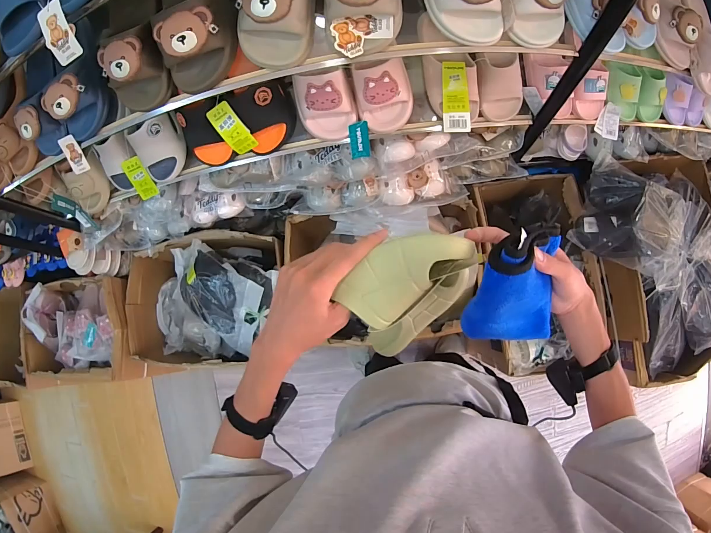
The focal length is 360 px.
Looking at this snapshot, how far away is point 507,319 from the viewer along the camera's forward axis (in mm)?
369

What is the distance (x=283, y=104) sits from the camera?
2.194 feet

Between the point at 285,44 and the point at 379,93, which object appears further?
the point at 379,93

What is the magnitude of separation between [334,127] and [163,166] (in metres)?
0.400

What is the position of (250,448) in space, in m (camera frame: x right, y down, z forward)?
(-0.134, 0.235, 0.408)

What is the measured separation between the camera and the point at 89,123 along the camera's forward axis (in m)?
0.469

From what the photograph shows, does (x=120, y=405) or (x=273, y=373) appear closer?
(x=273, y=373)

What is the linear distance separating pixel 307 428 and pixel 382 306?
4.378 feet

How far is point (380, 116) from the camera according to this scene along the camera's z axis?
0.676 meters

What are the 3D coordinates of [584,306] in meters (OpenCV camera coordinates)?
(0.291, 0.050, 0.389)

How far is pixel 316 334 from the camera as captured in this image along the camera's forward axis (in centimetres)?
37.2

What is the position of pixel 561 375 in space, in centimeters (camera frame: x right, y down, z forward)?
(27.0, 14.2, 40.1)

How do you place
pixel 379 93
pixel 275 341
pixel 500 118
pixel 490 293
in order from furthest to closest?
pixel 500 118, pixel 379 93, pixel 275 341, pixel 490 293

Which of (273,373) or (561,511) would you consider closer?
(561,511)

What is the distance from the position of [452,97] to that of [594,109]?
0.371 meters

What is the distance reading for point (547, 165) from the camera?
0.982 m

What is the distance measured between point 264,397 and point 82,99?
0.561m

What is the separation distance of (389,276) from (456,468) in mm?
203

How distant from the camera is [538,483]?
27.0 centimetres

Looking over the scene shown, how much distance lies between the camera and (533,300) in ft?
1.185

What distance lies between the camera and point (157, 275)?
49.70 inches

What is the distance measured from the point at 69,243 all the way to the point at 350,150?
923mm

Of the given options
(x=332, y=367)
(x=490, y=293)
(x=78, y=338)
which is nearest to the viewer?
(x=490, y=293)
